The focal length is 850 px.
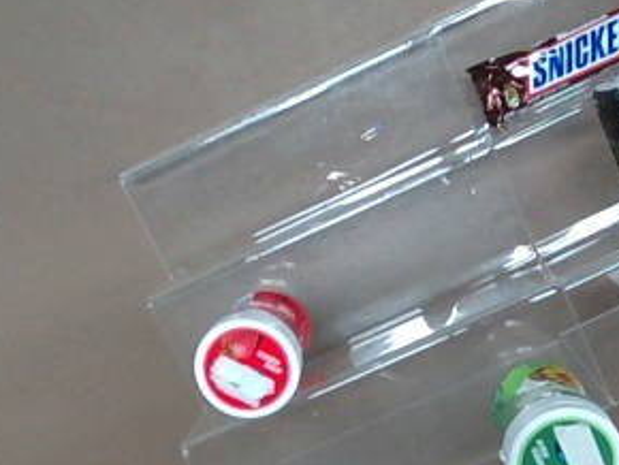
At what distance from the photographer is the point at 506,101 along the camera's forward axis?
18.79 inches

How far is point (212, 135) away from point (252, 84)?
0.04m

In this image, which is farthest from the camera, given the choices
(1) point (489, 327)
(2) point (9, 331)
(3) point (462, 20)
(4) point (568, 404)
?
(2) point (9, 331)

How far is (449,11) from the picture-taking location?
55.0 centimetres

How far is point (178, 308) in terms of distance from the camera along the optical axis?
585mm

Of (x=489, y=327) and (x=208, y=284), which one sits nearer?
(x=489, y=327)

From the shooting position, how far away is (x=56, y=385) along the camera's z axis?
0.62 m

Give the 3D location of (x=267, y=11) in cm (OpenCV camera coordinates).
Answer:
(-2.5, -14.1, 56.8)

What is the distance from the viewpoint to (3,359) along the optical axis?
623 mm

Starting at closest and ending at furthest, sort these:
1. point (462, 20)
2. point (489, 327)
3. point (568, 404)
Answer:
1. point (568, 404)
2. point (489, 327)
3. point (462, 20)

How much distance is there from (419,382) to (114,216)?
24.3 centimetres

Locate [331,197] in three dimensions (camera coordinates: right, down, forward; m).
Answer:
(0.015, -0.023, 0.568)

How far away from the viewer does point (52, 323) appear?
61.3 centimetres

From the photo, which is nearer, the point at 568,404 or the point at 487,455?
the point at 568,404

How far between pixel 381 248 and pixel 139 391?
202mm

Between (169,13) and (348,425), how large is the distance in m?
0.29

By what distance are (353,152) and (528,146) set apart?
11.7 centimetres

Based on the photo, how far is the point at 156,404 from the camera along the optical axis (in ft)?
2.01

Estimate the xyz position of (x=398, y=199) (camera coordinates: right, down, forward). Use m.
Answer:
(0.059, -0.022, 0.564)

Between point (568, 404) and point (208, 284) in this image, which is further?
point (208, 284)

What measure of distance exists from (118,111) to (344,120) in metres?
0.15

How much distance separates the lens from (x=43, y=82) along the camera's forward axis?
590 millimetres

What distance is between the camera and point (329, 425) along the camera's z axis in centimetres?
49.4
